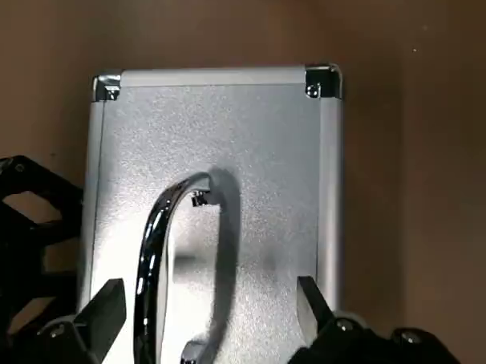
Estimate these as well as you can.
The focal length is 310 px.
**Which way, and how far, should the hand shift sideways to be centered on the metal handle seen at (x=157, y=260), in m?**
Left: 0.023 m

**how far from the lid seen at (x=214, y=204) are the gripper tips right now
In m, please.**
0.042 m

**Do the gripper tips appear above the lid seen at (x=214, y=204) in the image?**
No

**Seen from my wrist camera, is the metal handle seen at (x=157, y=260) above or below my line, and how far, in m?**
Up: 0.020 m

